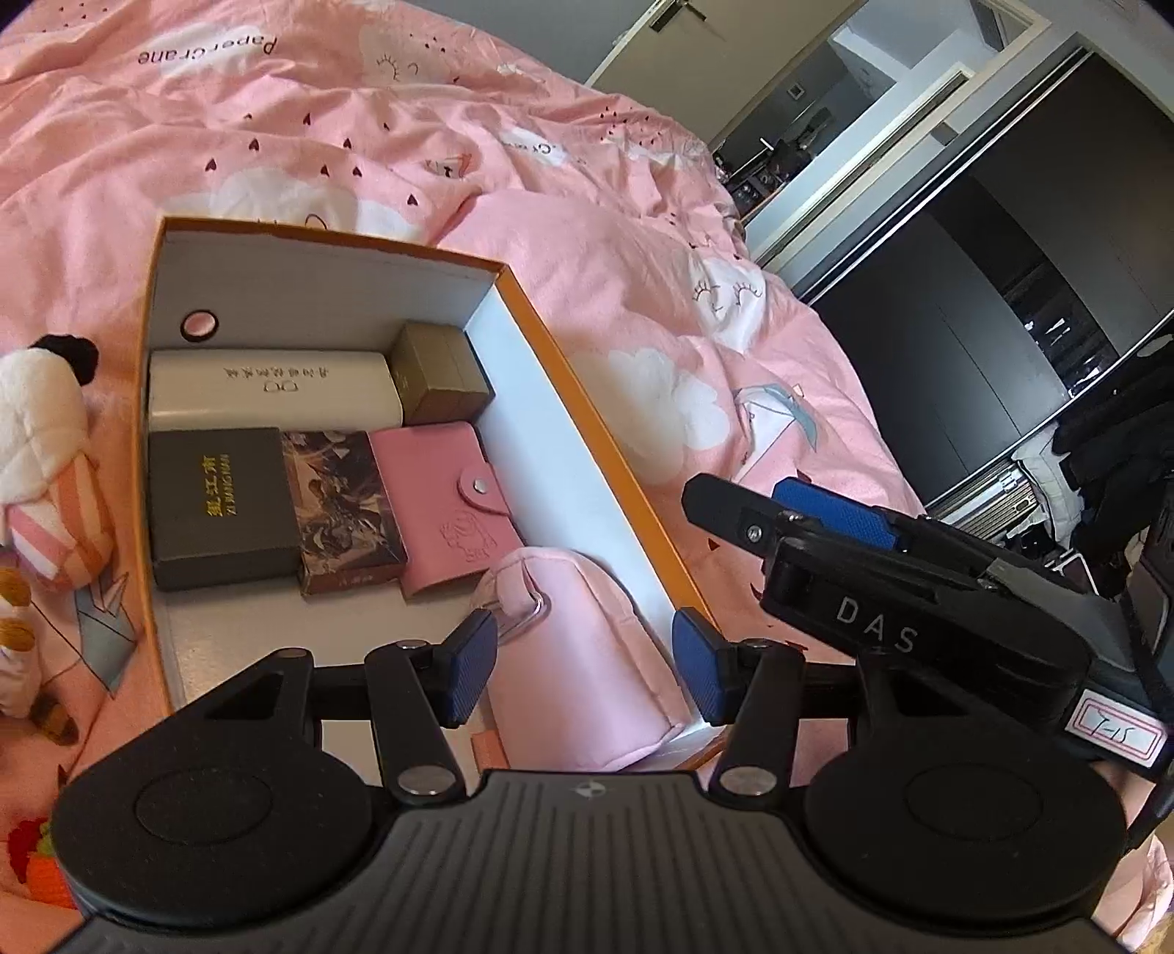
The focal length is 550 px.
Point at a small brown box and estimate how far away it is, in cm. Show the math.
Position in the image: (440, 375)
Endpoints: (394, 382), (478, 361)
Apparent span = √((478 - 394)² + (382 - 361)²) = 87 px
True span ≈ 5.5 cm
Depth = focal length × true span / apparent span = 550 × 5.5 / 87 = 34.8 cm
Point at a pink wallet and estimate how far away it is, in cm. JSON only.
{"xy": [447, 514], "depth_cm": 30.8}
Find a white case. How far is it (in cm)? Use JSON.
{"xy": [271, 388], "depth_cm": 27.0}
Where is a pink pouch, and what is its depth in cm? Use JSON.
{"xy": [588, 646], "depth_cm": 23.9}
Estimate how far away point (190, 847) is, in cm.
3.9
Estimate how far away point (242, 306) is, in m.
0.25
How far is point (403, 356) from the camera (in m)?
0.32
